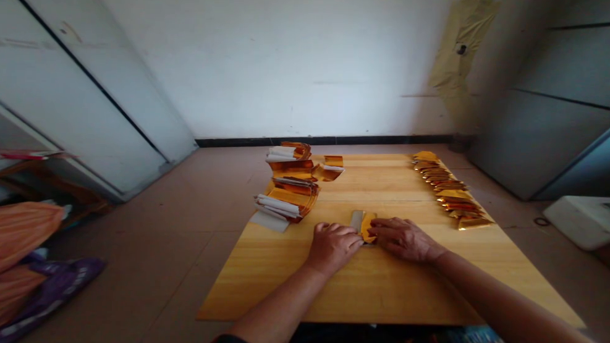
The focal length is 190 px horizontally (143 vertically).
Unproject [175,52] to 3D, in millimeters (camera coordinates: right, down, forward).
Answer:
(-817, -1014, 1296)

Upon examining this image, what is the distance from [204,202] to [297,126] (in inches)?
39.13

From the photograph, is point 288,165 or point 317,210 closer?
point 317,210

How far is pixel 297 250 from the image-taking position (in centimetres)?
45.5

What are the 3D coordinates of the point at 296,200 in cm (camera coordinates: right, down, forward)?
(-2.0, 10.1, 54.3)

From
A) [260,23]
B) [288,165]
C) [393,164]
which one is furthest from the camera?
[260,23]

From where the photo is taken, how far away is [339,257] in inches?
14.81

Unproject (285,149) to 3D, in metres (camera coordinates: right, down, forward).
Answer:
(-0.062, -0.099, 0.671)

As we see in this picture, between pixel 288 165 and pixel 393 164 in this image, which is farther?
pixel 288 165

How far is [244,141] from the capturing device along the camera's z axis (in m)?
1.973

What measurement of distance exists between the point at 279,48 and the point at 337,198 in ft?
4.623

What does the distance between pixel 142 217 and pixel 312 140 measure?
4.408ft

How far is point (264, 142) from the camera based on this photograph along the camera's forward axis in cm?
191.8

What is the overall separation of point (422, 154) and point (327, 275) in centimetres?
58.4

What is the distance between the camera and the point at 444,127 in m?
1.575

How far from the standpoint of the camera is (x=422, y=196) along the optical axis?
0.512m

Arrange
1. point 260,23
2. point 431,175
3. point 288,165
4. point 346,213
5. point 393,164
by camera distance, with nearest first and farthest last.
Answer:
point 346,213
point 431,175
point 393,164
point 288,165
point 260,23

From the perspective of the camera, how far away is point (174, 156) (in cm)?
181.3

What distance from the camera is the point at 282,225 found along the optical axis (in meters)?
0.506

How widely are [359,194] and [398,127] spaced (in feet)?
4.743

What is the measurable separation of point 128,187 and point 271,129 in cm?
110.2

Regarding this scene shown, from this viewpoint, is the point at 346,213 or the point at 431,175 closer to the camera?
the point at 346,213

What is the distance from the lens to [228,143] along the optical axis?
204.3cm
